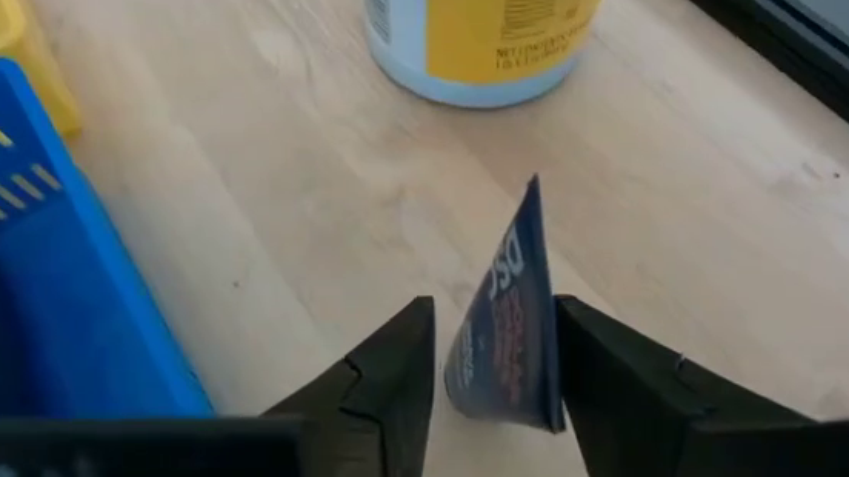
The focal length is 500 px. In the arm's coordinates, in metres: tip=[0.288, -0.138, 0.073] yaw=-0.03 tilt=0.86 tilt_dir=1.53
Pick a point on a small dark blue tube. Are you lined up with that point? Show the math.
Small dark blue tube: pixel (505, 320)
Going straight down, the gripper lands at: (491, 313)
Offset right in the picture ≈ 0.002 m
Offset up in the picture ≈ -0.002 m
Picture right, in the arm's axes = (cos(yaw), sin(yaw)) = (cos(-0.03), sin(-0.03)) = (1.000, -0.030)
Picture up, in the arm's axes = (-sin(yaw), cos(yaw)) = (0.030, 1.000)
Move = offset right × picture right + offset up × picture up = 0.002 × (1.000, -0.030) + (-0.002) × (0.030, 1.000) = (0.002, -0.002) m
Goal = tip + move = (0.288, -0.138) + (0.002, -0.002) = (0.290, -0.140) m
Length of the move = √(0.002² + (-0.002)²) = 0.003 m
Lined up (within 0.02 m)? 0.003 < 0.02, so yes
